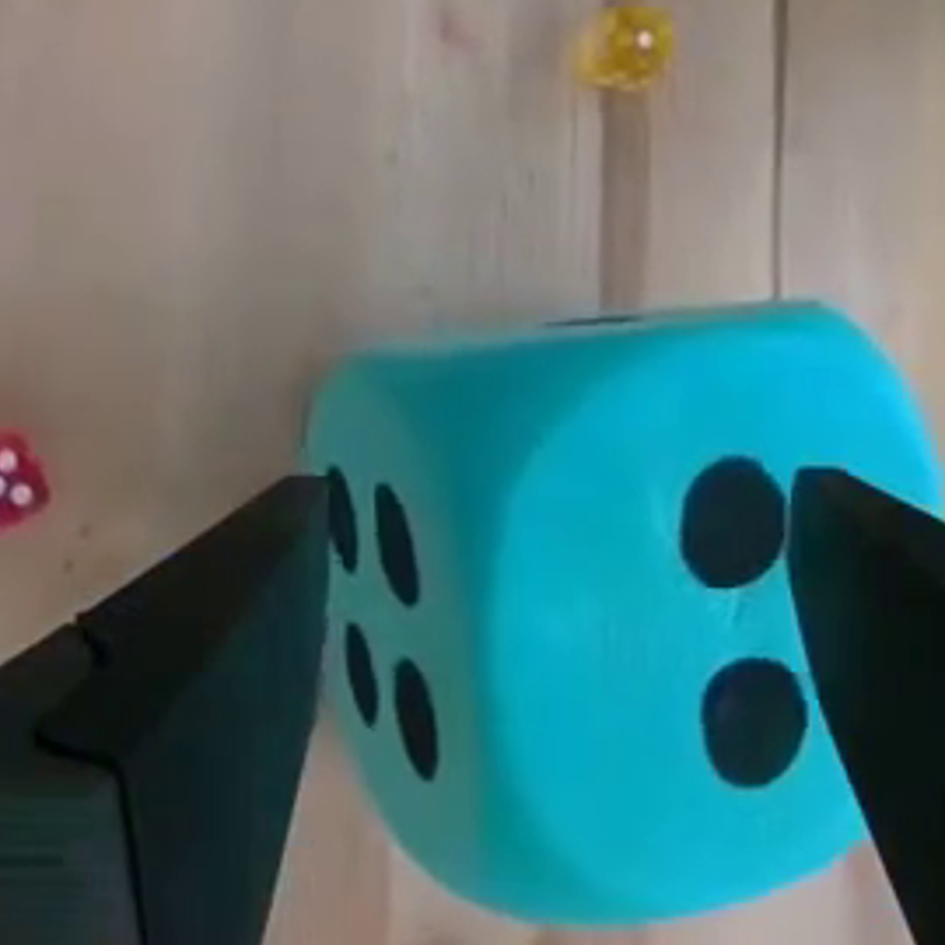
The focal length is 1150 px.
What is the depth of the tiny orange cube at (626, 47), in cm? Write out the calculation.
Physical span ≈ 1.9 cm
Edges: (579, 47), (673, 47)
Span in pixels = 673 - 579 = 94 px
Distance = focal length · physical span / span in pixels = 1150 · 1.9 / 94 = 23.2 cm
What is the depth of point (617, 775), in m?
0.152
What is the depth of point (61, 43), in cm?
19.7
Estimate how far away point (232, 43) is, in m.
0.208
